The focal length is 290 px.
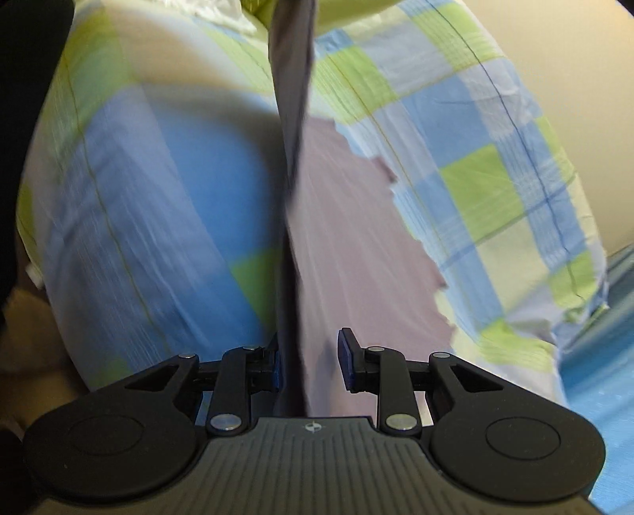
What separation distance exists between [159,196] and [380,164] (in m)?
0.480

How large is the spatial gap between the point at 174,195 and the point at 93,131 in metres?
0.091

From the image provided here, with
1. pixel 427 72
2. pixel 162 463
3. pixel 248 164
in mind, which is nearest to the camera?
pixel 162 463

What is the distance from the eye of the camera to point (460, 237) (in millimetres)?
578

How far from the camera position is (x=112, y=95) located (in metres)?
0.154

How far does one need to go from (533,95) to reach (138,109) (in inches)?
30.84

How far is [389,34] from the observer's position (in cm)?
48.1

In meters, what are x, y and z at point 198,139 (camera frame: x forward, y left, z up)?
(0.198, 0.091, 0.100)

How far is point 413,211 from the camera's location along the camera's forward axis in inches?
22.61

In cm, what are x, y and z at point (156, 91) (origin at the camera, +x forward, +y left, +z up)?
(17.8, 12.8, 14.3)

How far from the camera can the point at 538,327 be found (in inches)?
20.80

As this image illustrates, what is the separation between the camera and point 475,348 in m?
0.525

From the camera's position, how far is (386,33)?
0.481m

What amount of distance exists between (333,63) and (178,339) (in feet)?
2.060

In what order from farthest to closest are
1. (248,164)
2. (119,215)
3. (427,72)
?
1. (427,72)
2. (248,164)
3. (119,215)

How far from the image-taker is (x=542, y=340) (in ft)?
1.691

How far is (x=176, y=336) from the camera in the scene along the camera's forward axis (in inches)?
6.33

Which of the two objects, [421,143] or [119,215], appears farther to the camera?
[421,143]

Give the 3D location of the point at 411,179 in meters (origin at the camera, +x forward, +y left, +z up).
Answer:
(0.569, -0.194, 0.187)

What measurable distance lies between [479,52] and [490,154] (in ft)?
0.806

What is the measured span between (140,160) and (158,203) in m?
0.036

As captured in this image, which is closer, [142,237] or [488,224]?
[142,237]
